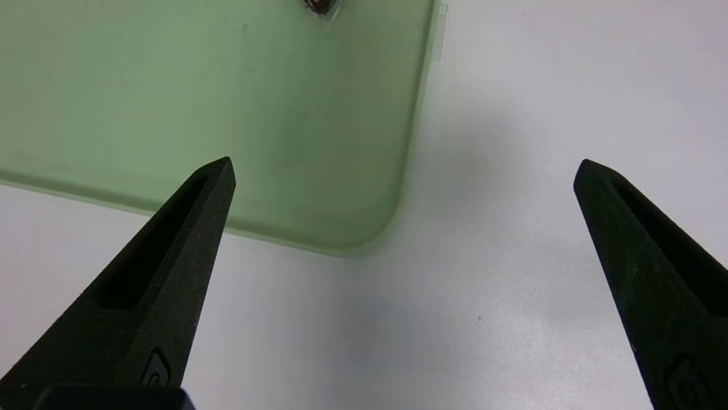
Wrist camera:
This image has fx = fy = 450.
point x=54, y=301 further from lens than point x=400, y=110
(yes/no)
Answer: yes
